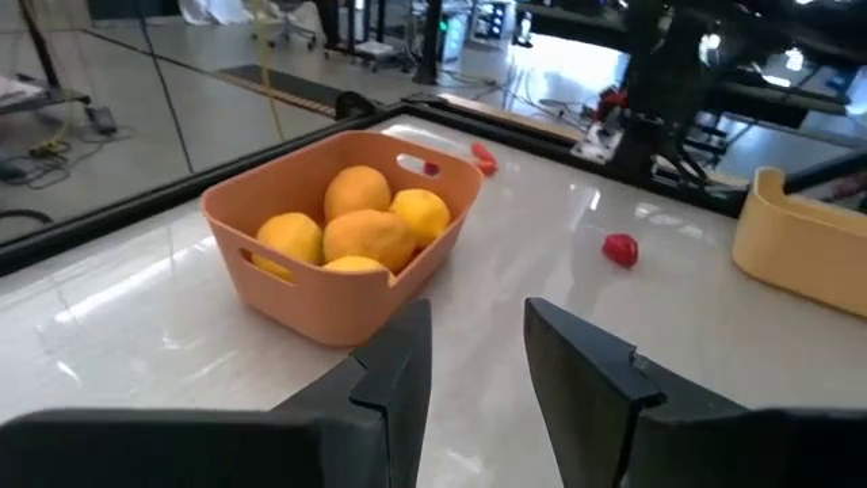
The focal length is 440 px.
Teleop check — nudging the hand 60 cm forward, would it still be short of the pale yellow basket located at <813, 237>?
no
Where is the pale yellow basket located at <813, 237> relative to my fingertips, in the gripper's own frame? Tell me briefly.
You'd move 32.4 cm right, 6.7 cm down and 27.1 cm forward.
